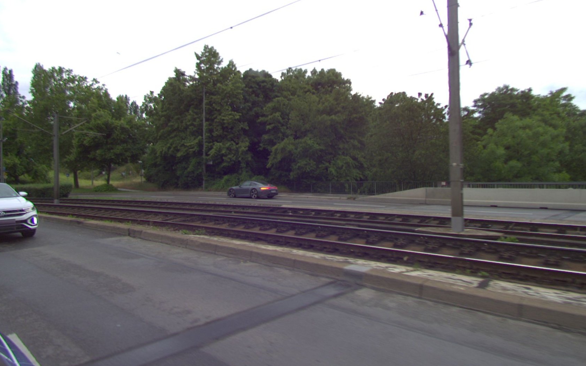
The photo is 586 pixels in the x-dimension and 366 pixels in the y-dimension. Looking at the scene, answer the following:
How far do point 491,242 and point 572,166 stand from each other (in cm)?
2760

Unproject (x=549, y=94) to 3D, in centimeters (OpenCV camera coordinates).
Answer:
(2677, -902, 3694)

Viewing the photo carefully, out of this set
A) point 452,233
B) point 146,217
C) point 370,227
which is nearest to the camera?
point 452,233

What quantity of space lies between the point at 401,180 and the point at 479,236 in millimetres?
17320

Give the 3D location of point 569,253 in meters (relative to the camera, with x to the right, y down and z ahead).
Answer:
(4.79, 1.19, 6.20)

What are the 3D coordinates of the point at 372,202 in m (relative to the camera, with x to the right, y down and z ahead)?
(4.92, 1.17, 21.92)

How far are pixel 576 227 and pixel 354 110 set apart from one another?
91.5 feet

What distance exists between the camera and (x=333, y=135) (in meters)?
32.5

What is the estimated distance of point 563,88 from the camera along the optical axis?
1428 inches

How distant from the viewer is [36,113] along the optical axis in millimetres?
45165

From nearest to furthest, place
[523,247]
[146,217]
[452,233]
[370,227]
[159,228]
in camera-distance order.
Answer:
[523,247] → [452,233] → [370,227] → [159,228] → [146,217]

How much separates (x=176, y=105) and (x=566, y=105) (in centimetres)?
4170

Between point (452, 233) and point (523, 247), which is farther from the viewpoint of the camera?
point (452, 233)

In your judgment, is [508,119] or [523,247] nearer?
[523,247]

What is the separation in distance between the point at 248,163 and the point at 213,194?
5811 mm

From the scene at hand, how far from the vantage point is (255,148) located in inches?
1698

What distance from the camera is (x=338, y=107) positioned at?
33.5 m

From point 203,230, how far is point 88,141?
3731 cm

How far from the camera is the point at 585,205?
1538cm

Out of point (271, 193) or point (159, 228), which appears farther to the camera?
point (271, 193)

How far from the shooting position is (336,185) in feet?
98.7

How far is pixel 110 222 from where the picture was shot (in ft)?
39.1

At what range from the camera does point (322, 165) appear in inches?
1265
